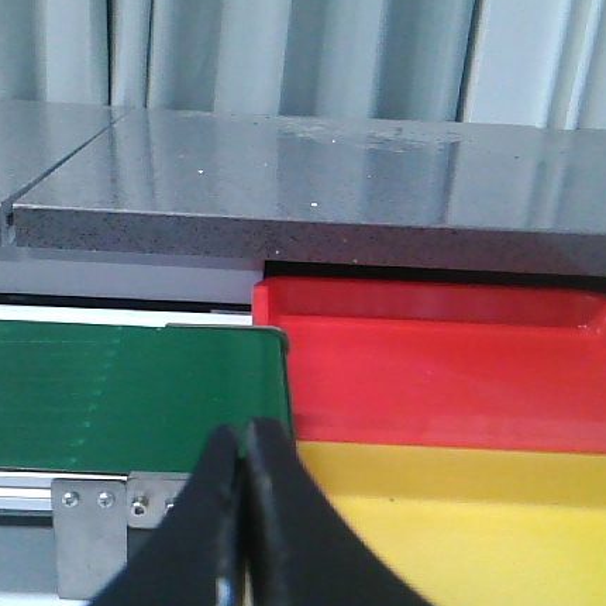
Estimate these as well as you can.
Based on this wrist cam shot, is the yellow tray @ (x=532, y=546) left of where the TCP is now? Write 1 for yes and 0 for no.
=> 0
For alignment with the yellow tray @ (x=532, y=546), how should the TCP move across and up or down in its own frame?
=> 0.150 metres to the right / 0.186 metres down
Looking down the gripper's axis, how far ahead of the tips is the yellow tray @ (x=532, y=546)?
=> About 0.200 metres
